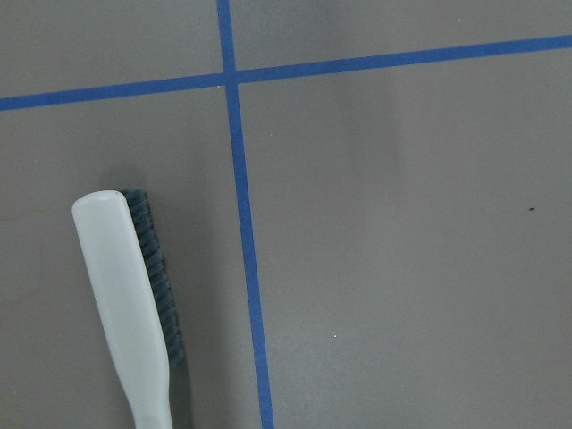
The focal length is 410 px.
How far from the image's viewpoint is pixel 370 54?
1.079 feet

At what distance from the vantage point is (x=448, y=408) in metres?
0.336

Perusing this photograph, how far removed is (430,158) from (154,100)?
22.6 cm

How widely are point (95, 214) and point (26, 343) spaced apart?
136mm

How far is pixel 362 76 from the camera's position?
1.081ft

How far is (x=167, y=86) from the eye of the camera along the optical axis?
33.0 centimetres

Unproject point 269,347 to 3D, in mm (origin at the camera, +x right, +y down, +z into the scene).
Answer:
(-14, 109, 336)

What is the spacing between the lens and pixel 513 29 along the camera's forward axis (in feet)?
1.076

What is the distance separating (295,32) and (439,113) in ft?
0.432

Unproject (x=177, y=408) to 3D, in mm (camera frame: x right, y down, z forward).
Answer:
(-90, 161, 339)

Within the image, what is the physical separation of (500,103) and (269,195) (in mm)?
198

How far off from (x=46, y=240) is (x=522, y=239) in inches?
15.17

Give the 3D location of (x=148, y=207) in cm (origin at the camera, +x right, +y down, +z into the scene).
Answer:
(-11.2, -0.4, 33.4)

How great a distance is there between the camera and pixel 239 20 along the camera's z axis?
12.95 inches

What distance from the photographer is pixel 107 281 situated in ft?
0.983

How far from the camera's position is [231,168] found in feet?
1.089

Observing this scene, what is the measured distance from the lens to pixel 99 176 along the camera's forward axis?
0.334 m

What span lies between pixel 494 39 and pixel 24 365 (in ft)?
1.519
